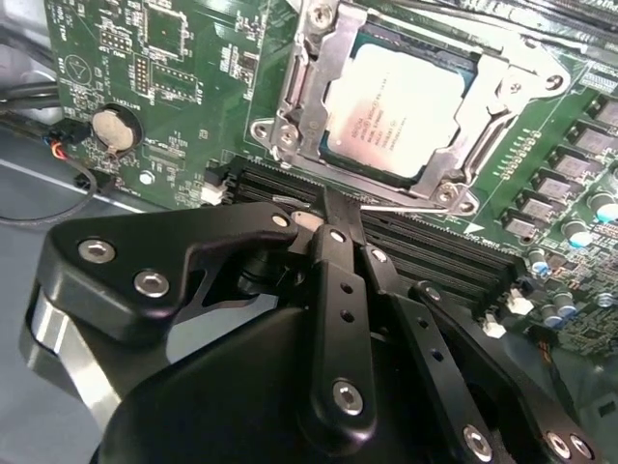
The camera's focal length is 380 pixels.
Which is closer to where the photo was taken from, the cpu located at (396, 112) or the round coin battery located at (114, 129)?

the cpu

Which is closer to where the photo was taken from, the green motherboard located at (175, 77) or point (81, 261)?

point (81, 261)

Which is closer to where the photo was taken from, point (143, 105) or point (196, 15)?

point (196, 15)

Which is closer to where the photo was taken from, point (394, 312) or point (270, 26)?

point (394, 312)

